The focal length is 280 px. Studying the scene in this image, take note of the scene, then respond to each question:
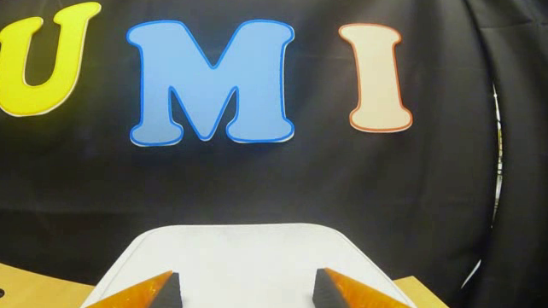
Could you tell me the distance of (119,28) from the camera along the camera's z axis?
45.2 cm

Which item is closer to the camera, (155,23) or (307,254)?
(307,254)

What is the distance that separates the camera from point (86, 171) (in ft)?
1.515

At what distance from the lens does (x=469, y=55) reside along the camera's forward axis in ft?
1.906

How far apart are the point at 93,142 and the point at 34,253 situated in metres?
0.372

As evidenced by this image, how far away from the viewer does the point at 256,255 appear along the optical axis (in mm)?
217

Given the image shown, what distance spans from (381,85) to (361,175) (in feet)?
0.765

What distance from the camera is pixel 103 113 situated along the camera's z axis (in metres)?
0.464

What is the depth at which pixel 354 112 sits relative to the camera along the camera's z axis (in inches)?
22.27

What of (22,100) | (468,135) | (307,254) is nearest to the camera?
(307,254)

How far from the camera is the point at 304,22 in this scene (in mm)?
529

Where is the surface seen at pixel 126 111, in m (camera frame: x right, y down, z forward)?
(-0.285, -0.099, 0.476)

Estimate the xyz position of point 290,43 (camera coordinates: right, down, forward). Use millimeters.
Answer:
(38, -258, 527)

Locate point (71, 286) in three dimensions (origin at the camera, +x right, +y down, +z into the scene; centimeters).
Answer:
(-45.5, 33.8, 42.4)

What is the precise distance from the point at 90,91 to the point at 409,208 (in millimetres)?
774

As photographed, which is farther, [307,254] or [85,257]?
[85,257]

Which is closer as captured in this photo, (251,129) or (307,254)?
(307,254)

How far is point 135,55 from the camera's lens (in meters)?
0.468

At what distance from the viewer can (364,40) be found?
21.89 inches

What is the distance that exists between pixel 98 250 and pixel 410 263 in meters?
0.765

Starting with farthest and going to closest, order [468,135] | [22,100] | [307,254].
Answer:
1. [468,135]
2. [22,100]
3. [307,254]

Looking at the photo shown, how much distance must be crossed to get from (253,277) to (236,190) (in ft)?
1.189

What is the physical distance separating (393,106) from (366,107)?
0.075m
